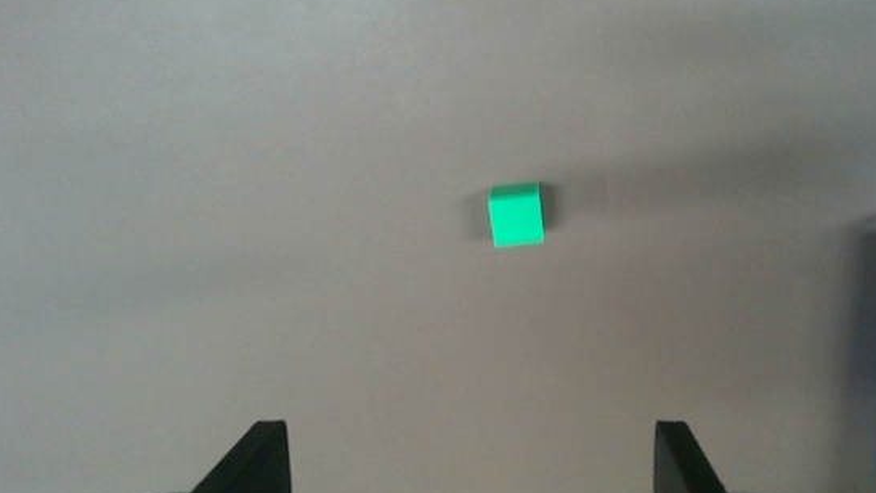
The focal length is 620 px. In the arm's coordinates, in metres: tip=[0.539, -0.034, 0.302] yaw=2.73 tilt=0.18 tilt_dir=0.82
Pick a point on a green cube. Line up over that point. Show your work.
Green cube: pixel (515, 204)
Where the gripper would land: (519, 222)
Gap right in the picture ≈ -0.002 m
Gap up in the picture ≈ 0.012 m
Picture right, in the arm's axes = (cos(yaw), sin(yaw)) = (cos(2.73), sin(2.73)) = (-0.916, 0.400)
Picture up, in the arm's axes = (-sin(yaw), cos(yaw)) = (-0.400, -0.916)
Move = gap right × picture right + gap up × picture up = -0.002 × (-0.916, 0.400) + 0.012 × (-0.400, -0.916) = (-0.003, -0.012) m
Goal = tip + move = (0.539, -0.034) + (-0.003, -0.012) = (0.536, -0.046) m
Length of the move = √((-0.003)² + (-0.012)²) = 0.012 m
Already lined up (within 0.02 m)? 0.012 < 0.02, so yes
